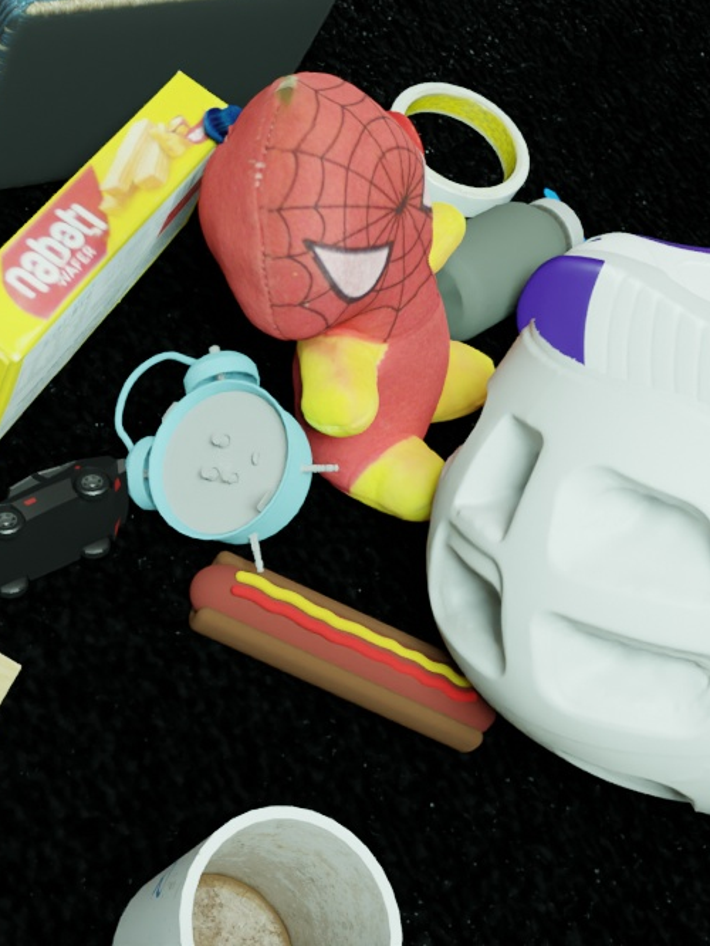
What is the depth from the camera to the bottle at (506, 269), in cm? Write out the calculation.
Edges: (573, 211), (450, 336)
Real size across the line of sight ≈ 10.0 cm
Size in pixels = √((573 - 450)² + (336 - 211)²) = 175 px
Focal length ≈ 1300 px
Distance from the camera = focal length × real size / size in pixels = 1300 × 10.0 / 175 = 74.3 cm
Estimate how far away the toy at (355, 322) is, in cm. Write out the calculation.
Edges: (242, 107), (435, 492)
Real size across the line of sight ≈ 20.3 cm
Size in pixels = √((435 - 242)² + (492 - 107)²) = 431 px
Distance from the camera = focal length × real size / size in pixels = 1300 × 20.3 / 431 = 61.2 cm
